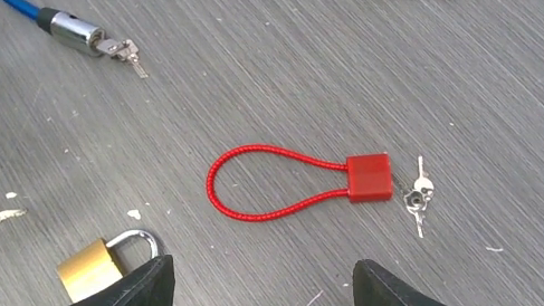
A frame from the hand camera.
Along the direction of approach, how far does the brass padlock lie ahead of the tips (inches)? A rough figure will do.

4 inches

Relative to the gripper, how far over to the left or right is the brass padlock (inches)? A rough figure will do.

Left: 5 inches

